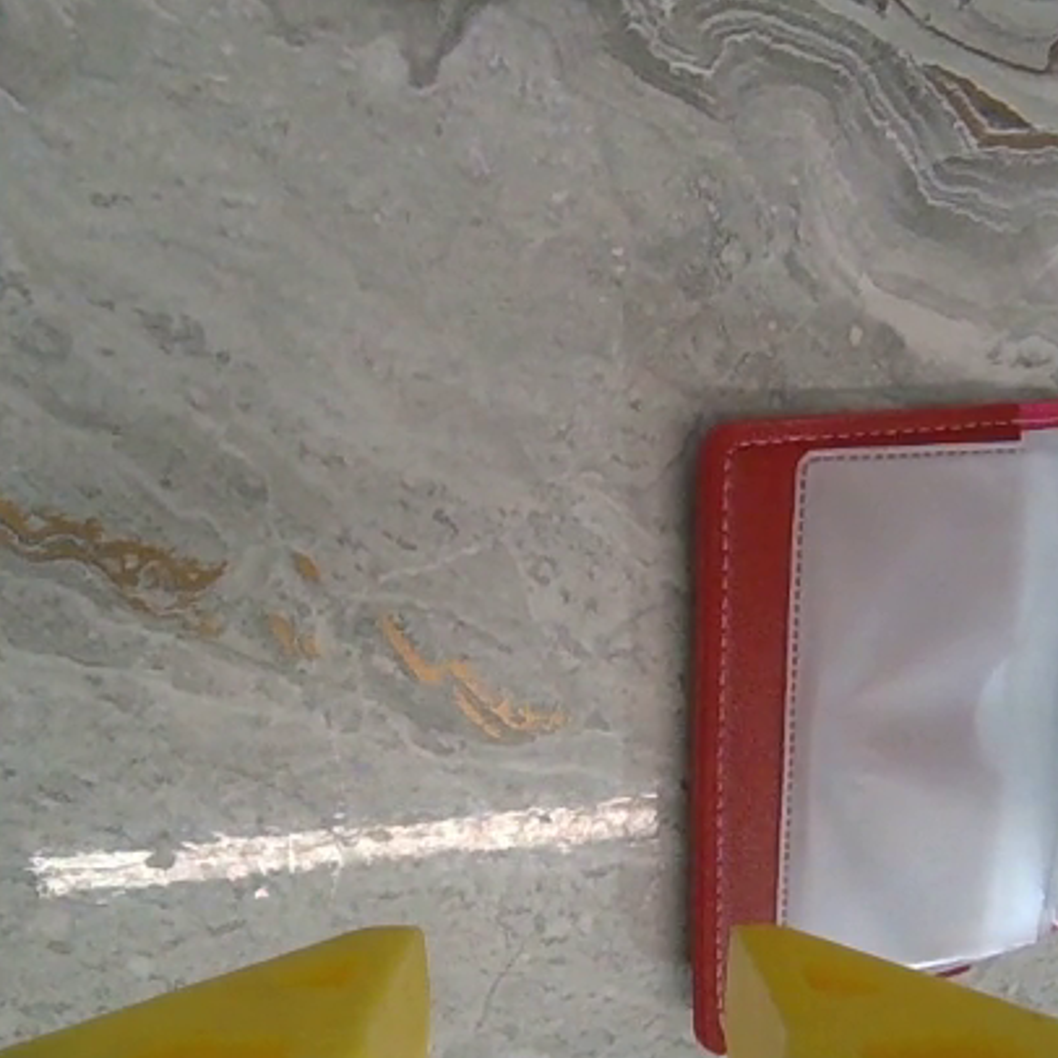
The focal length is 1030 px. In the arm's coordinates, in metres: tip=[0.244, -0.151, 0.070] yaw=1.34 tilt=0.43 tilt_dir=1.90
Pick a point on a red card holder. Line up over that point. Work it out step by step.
Red card holder: at (1020, 702)
Where the gripper would land: (425, 758)
Gap right in the image ≈ 0.102 m
Gap up in the image ≈ -0.003 m
Image right, in the arm's axes = (cos(yaw), sin(yaw)) = (cos(1.34), sin(1.34)) = (0.229, 0.973)
Image up, in the arm's axes = (-sin(yaw), cos(yaw)) = (-0.973, 0.229)
Move = gap right * image right + gap up * image up = 0.102 * (0.229, 0.973) + (-0.003) * (-0.973, 0.229) = (0.026, 0.099) m
New position = tip + move = (0.244, -0.151) + (0.026, 0.099) = (0.270, -0.052) m
Length of the move = sqrt(0.026^2 + 0.099^2) = 0.102 m
Lined up already (within 0.02 m)? 0.102 >= 0.02, so no
